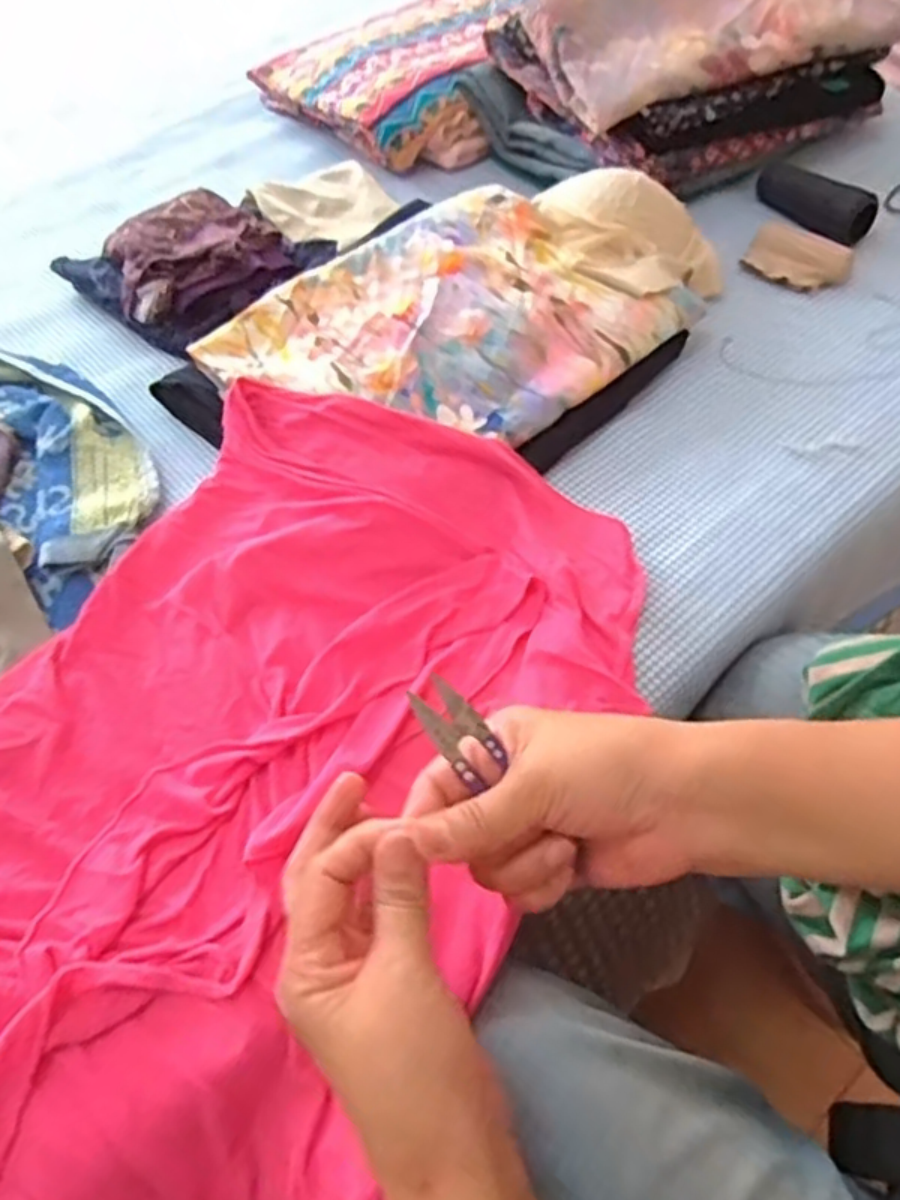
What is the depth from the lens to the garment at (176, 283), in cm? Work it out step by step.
Edges: (51, 264), (336, 248)
Real span across the view ≈ 23.3 cm
Span in the image = sqrt((336 - 51)^2 + (264 - 248)^2) = 285 px
Focal length ≈ 840 px
Distance = focal length * real span / span in the image = 840 * 23.3 / 285 = 68.7 cm
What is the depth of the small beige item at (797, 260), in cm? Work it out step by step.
Edges: (750, 241), (846, 280)
Real span across the view ≈ 8.4 cm
Span in the image = sqrt((846 - 750)^2 + (280 - 241)^2) = 104 px
Distance = focal length * real span / span in the image = 840 * 8.4 / 104 = 67.8 cm
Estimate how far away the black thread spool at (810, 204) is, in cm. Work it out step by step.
Edges: (758, 176), (873, 225)
Real span across the view ≈ 10.7 cm
Span in the image = sqrt((873 - 758)^2 + (225 - 176)^2) = 125 px
Distance = focal length * real span / span in the image = 840 * 10.7 / 125 = 71.9 cm
